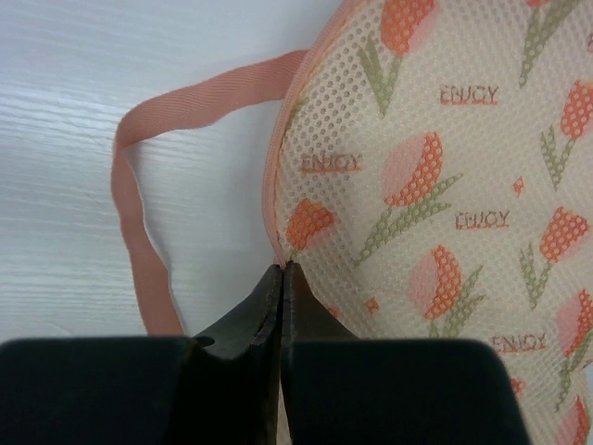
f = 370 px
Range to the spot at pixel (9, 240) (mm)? approximately 146 millimeters
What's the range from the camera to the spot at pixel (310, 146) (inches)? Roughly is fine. approximately 5 inches
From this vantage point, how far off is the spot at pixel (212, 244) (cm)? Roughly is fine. approximately 16 centimeters
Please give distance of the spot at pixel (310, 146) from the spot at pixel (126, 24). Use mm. approximately 88 millimeters
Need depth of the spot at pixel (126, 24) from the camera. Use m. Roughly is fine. approximately 0.14 meters
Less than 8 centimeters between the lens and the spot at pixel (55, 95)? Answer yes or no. no
